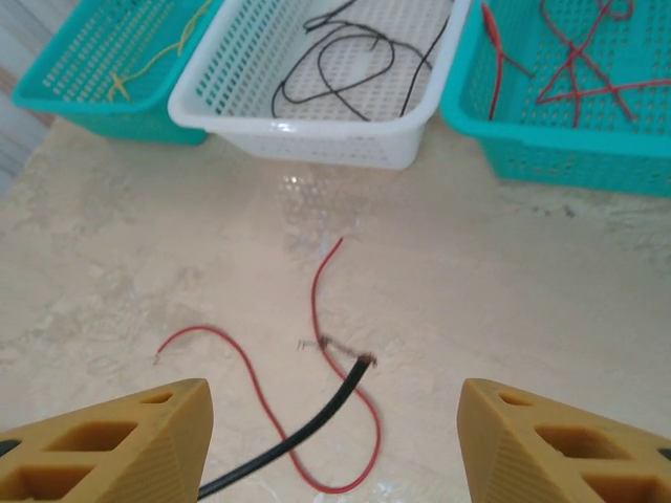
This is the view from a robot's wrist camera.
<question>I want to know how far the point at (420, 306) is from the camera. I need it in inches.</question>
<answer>13.7 inches</answer>
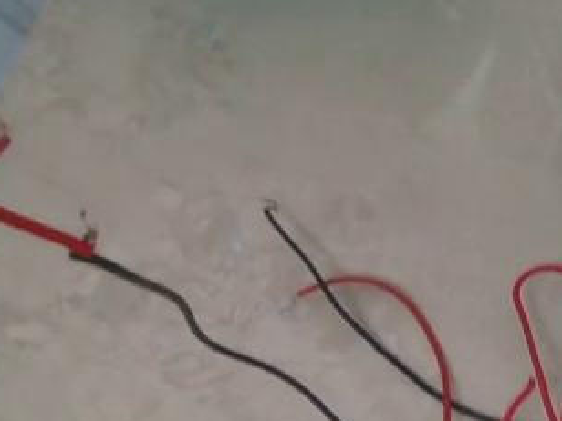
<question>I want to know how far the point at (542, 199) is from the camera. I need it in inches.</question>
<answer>13.1 inches</answer>
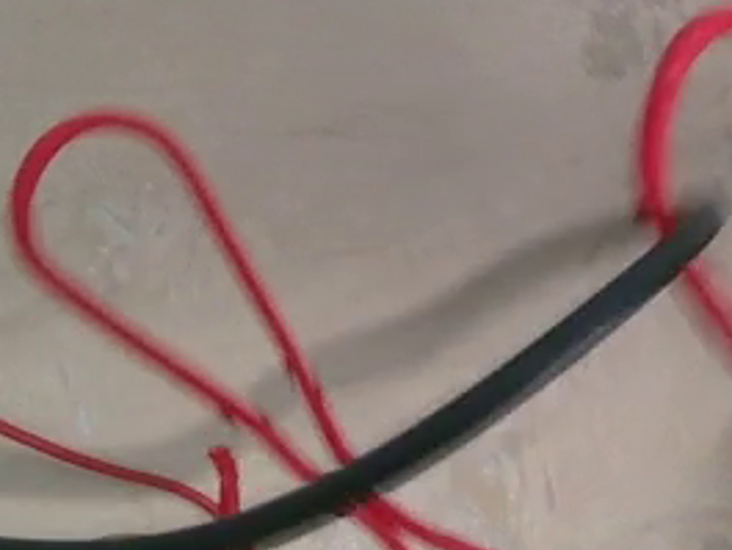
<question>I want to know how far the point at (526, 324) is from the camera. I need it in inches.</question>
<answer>17.0 inches</answer>
